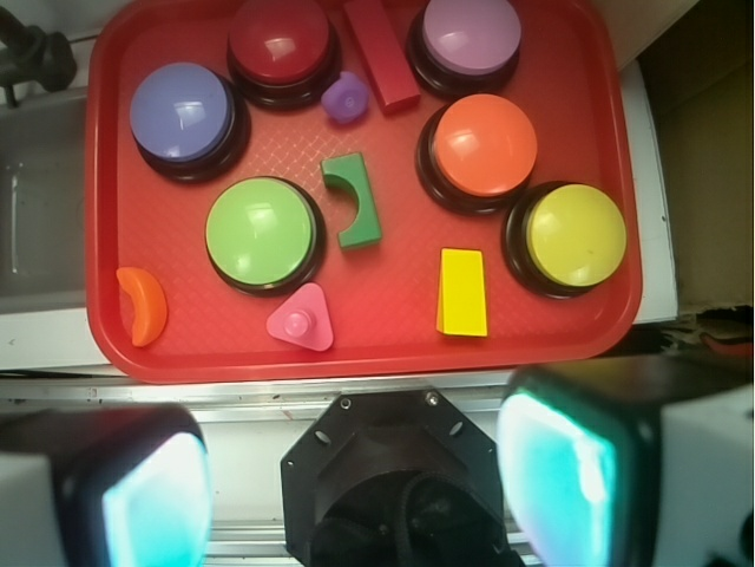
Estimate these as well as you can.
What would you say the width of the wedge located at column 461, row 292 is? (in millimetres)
34
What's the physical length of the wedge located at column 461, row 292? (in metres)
0.062
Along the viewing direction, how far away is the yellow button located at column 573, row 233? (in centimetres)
25.5
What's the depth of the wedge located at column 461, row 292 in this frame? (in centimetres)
27.3
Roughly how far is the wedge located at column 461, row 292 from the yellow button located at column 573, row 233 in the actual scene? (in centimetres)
8.4
